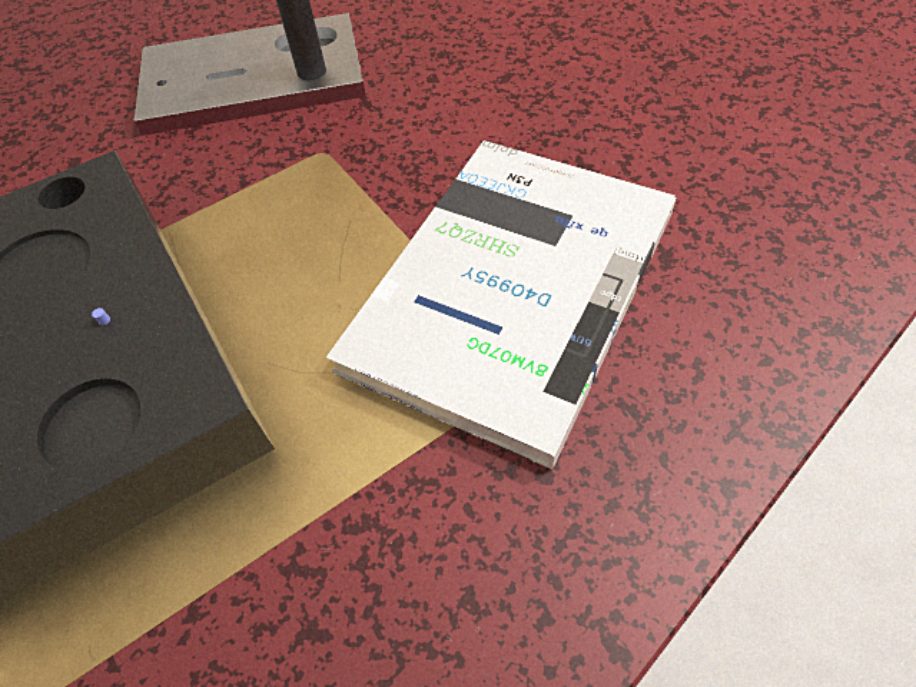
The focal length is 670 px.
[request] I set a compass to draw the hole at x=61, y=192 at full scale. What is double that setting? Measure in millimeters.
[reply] 25
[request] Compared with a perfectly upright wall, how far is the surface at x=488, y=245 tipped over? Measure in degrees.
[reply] 90
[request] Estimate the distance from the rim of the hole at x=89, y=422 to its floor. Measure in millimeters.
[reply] 6
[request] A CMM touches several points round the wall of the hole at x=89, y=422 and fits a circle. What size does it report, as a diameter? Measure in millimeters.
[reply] 44
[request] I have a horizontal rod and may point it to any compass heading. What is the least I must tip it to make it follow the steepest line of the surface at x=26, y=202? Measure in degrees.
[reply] 0
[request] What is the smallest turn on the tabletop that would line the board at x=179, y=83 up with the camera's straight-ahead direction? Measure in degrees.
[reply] 84
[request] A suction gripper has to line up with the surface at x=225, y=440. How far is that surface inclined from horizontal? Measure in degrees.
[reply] 90
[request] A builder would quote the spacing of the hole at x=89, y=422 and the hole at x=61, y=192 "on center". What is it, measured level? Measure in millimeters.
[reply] 157
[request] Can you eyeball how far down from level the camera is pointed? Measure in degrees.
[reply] 56
